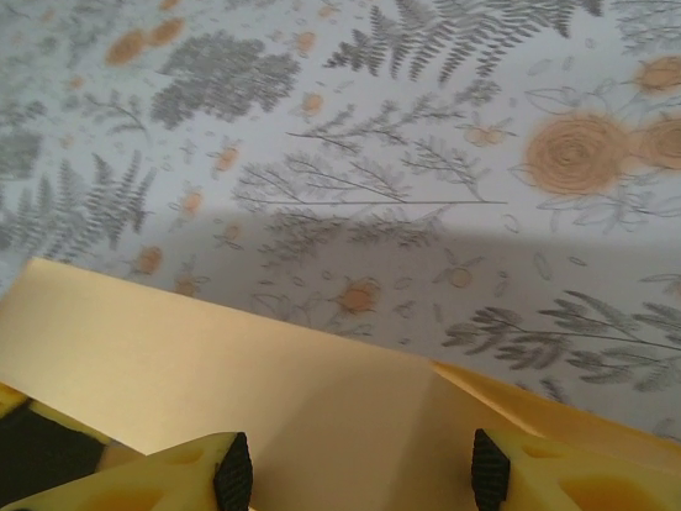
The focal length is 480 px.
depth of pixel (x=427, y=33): 0.286 metres
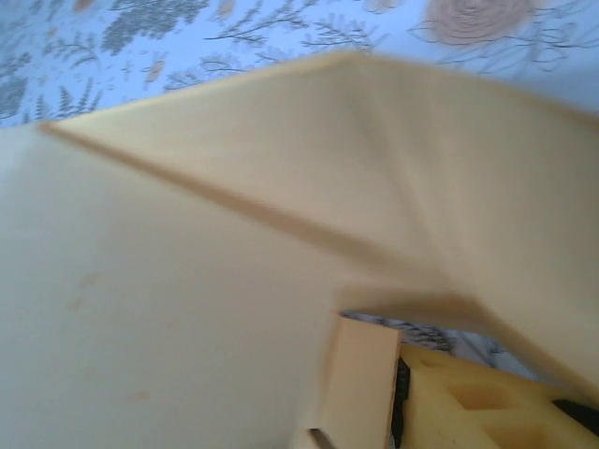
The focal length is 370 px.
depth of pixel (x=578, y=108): 0.115 metres
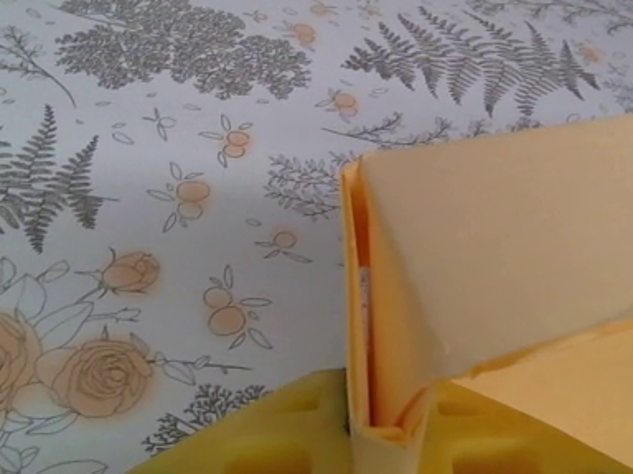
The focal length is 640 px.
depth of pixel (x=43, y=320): 0.222 metres
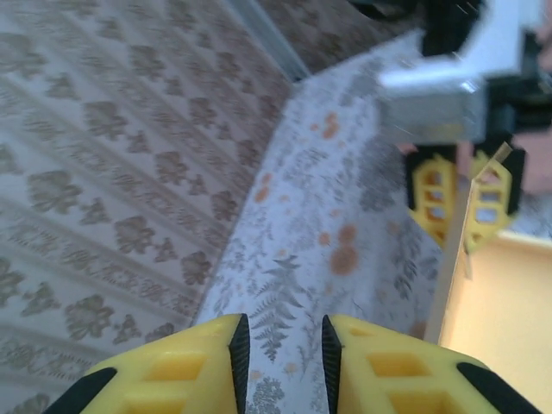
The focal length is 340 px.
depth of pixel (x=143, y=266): 0.572 metres
